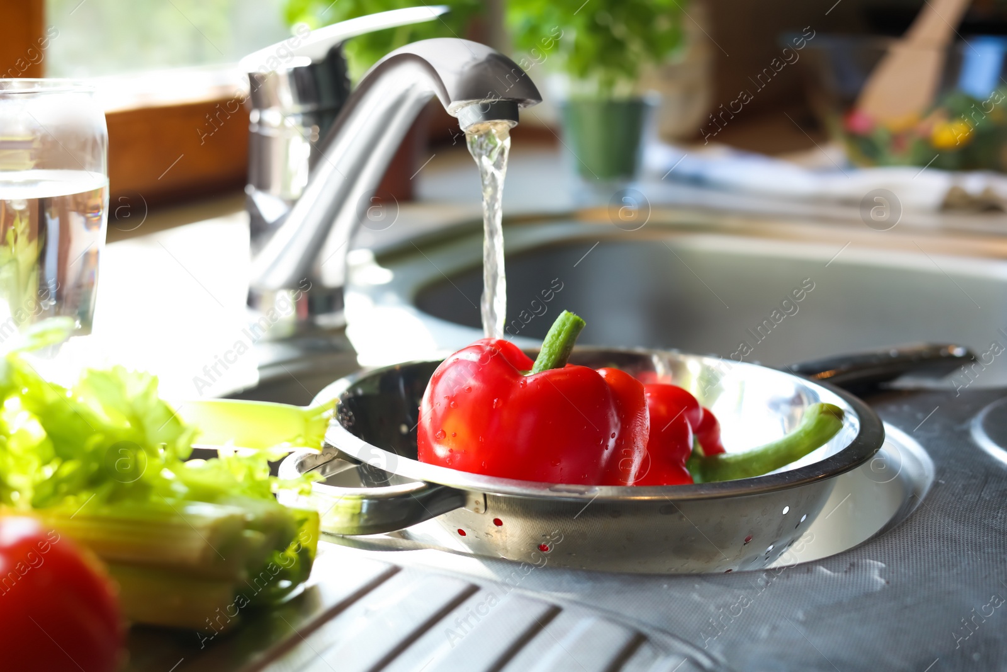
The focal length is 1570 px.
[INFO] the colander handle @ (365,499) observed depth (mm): 516
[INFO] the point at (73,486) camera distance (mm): 449
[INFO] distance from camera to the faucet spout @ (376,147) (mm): 716
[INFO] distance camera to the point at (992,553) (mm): 552
